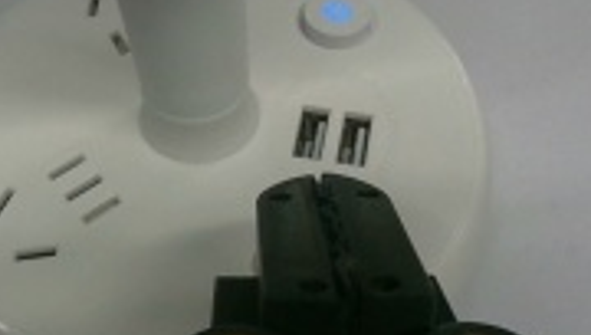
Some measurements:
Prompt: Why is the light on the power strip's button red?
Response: It isn't red; it's blue.

Prompt: Estimate depth: the point at (x=60, y=307). Report lengths in mm.
Response: 121 mm.

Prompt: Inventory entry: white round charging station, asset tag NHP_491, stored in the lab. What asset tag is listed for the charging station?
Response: NHP_491

Prompt: distance from camera to the point at (x=431, y=133) in mm?
Response: 146 mm.

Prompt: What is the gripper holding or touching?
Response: The gripper doesn't appear to be holding anything; its jaws are closed and empty.

Prompt: Which is the closer of the two, the point at (x=267, y=274) or the USB ports at (x=356, y=142)?
Response: The point at (x=267, y=274).

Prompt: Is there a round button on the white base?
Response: Yes, there is.

